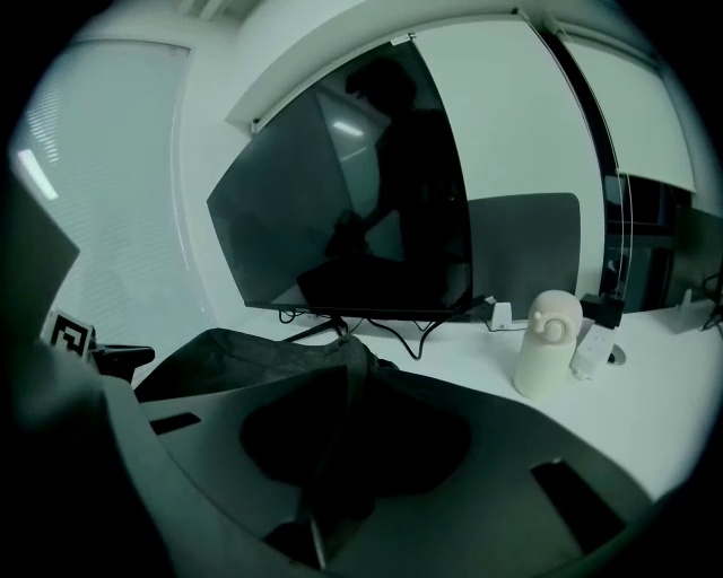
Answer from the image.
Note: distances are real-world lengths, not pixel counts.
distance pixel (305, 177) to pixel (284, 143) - 7.3 centimetres
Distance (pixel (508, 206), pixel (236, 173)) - 52.6 centimetres
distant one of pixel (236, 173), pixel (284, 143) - pixel (236, 173)
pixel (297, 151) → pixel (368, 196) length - 13.2 centimetres
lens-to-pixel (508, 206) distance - 22.3 centimetres
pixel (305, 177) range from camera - 21.3 centimetres
